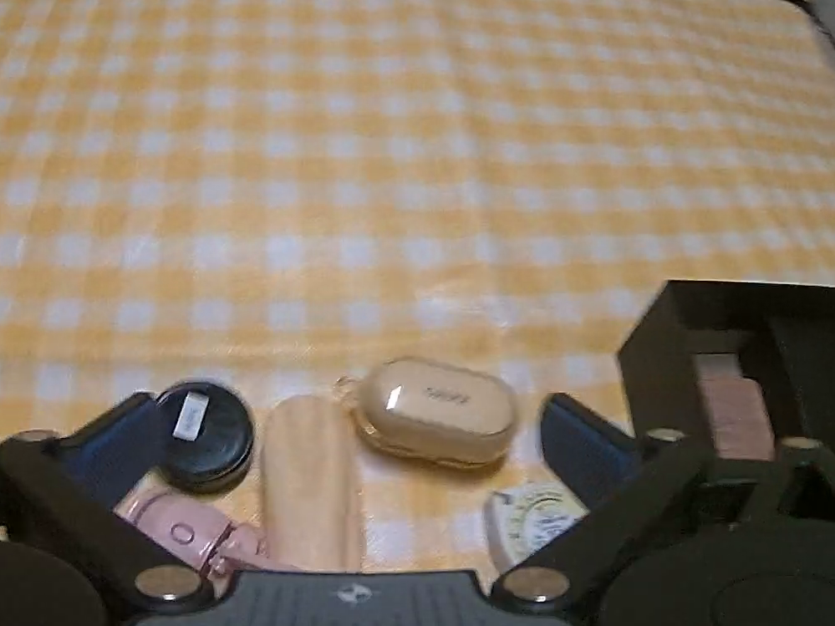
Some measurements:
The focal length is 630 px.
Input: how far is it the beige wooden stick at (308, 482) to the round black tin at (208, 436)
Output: About 47 mm
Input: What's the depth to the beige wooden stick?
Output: About 241 mm
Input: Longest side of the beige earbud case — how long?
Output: About 75 mm
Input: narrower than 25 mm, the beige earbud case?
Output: No
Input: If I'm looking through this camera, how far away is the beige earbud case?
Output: About 256 mm
